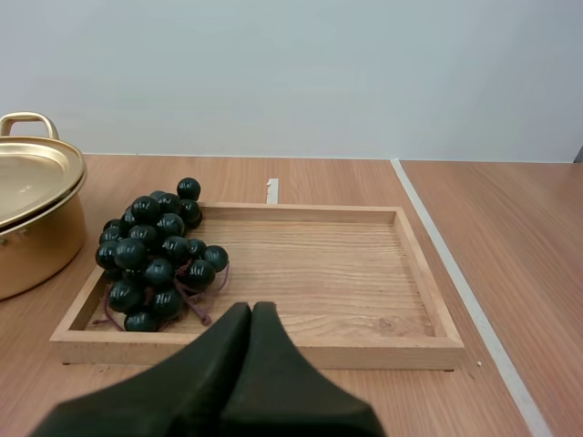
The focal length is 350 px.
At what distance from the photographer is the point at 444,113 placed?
0.450 meters

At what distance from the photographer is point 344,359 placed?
228mm

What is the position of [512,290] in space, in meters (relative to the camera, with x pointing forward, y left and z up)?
(0.296, -0.185, -0.058)

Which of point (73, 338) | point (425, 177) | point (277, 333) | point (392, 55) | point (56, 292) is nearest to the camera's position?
point (277, 333)

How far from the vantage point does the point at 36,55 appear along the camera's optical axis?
0.404 metres

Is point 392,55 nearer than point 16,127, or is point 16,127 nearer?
point 392,55

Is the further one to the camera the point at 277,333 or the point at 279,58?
the point at 279,58

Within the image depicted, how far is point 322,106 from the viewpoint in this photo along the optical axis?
0.445 m

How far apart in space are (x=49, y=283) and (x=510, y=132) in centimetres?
54.9

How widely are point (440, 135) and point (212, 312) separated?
377mm

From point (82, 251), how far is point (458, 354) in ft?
1.047

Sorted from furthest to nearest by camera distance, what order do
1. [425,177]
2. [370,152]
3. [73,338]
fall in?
[370,152], [425,177], [73,338]

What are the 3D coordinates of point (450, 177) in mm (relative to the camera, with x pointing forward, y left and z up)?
(453, -202, 58)

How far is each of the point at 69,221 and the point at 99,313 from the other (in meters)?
0.088

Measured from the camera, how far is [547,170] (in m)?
0.476

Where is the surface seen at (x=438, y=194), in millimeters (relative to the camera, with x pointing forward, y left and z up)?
(418, -172, 33)

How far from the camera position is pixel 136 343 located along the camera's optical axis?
219mm

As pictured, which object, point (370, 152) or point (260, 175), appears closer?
point (260, 175)

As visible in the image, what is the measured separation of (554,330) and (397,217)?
0.150m

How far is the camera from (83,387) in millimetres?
219

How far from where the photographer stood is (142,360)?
22.8 cm

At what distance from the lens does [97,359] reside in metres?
0.228

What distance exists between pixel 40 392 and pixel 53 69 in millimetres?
371
